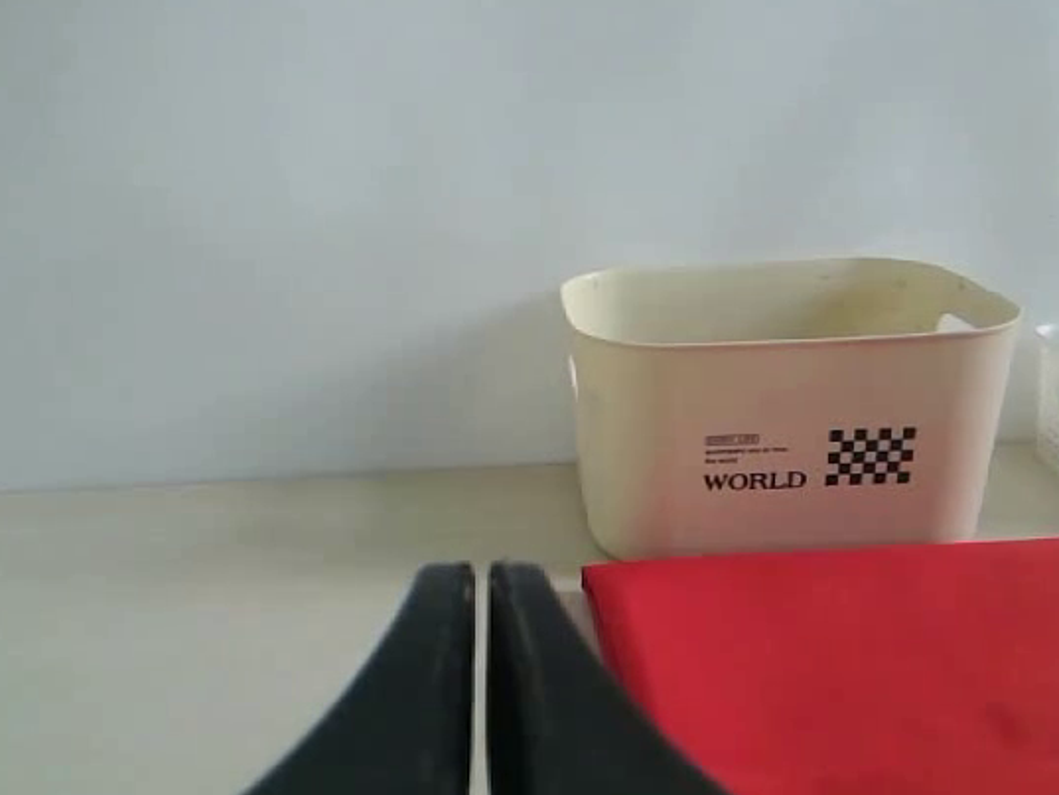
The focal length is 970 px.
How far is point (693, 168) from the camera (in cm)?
64.2
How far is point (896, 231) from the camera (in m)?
0.664
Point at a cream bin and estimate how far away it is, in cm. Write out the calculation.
Pixel: (787, 409)
Edges: (575, 416), (1004, 393)
Apparent size = sqrt((1004 - 575)^2 + (416 - 393)^2) = 430 px
Real size ≈ 23.8 cm
Distance = focal length * real size / apparent size = 970 * 23.8 / 430 = 53.7 cm
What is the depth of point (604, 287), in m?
0.669
